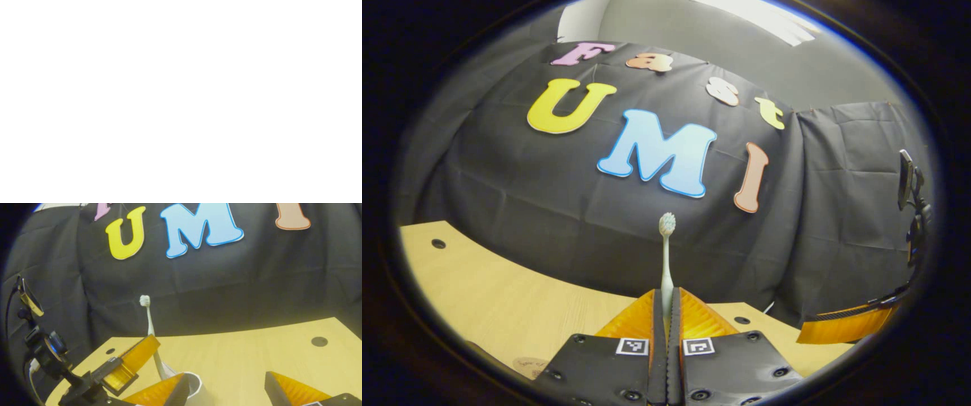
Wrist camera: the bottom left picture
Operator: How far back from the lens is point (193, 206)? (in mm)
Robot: 520 mm
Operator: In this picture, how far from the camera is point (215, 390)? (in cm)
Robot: 28.9 cm
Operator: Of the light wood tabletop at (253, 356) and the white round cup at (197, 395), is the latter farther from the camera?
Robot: No
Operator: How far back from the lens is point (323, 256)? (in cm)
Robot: 33.8 cm
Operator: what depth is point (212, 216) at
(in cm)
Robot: 49.0 cm
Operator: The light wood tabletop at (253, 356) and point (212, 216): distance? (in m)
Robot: 0.585 m
